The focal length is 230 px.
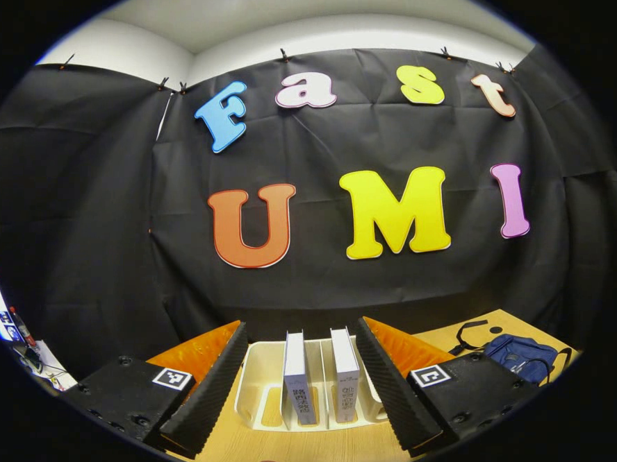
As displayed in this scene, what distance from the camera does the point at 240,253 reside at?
0.624m

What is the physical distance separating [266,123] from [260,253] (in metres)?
0.451

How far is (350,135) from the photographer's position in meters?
0.569

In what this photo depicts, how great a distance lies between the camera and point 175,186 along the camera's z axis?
24.06 inches

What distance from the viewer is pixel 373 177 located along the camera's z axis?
0.566 meters

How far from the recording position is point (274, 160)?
0.604 meters

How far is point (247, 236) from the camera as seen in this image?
620 mm

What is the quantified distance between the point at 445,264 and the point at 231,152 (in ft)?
2.500

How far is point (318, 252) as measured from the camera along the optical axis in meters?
0.607

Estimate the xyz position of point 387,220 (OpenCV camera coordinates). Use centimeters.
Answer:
(21.4, -3.1, 57.1)

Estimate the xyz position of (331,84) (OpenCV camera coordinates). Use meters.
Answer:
(0.079, -0.546, 0.574)

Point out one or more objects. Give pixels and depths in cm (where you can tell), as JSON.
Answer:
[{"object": "white bookshelf", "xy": [260, 383], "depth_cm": 38.4}, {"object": "wooden bench", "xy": [302, 452]}, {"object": "blue schoolbag", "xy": [521, 356]}]

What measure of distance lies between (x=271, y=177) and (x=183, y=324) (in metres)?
0.676

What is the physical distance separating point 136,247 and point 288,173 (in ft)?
1.856

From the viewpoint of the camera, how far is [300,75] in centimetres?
57.8
